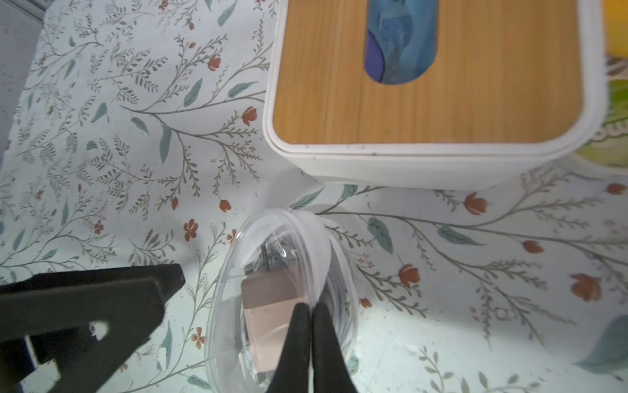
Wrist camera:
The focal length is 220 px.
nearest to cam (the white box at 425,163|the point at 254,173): white box at 425,163
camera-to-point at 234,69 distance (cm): 21
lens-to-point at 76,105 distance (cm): 29
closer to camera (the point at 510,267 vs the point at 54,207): point at 510,267
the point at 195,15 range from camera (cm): 24
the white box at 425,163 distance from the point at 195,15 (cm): 29
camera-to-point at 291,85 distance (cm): 11
